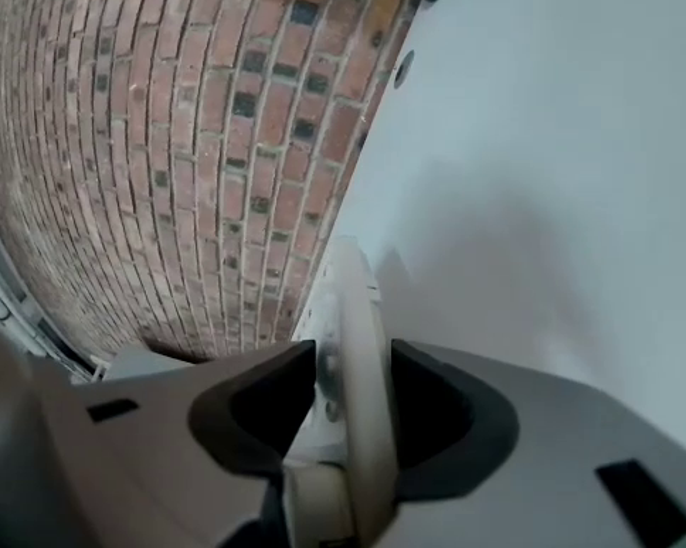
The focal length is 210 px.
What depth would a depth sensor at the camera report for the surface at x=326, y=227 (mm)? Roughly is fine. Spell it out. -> four hundred sixty-eight millimetres
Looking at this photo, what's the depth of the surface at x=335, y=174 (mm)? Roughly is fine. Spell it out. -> three hundred eighty-five millimetres
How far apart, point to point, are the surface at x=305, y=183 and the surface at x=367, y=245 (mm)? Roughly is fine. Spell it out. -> two hundred twenty-four millimetres
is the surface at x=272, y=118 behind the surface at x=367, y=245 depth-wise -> yes
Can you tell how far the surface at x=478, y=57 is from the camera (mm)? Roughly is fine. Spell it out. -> ninety millimetres
